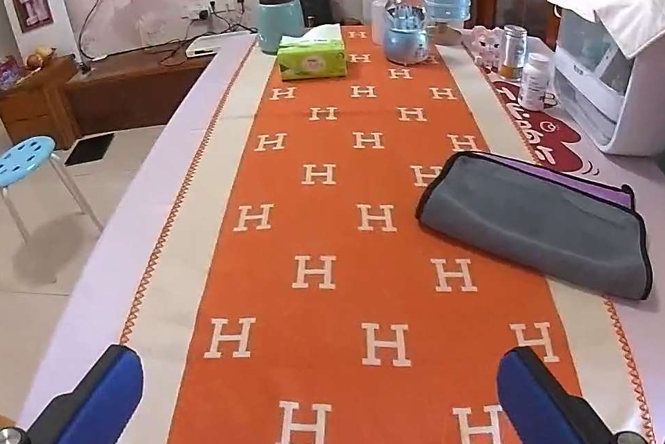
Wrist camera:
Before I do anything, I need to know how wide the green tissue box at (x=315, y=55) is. 13.4 cm
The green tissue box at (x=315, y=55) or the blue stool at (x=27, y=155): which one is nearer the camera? the green tissue box
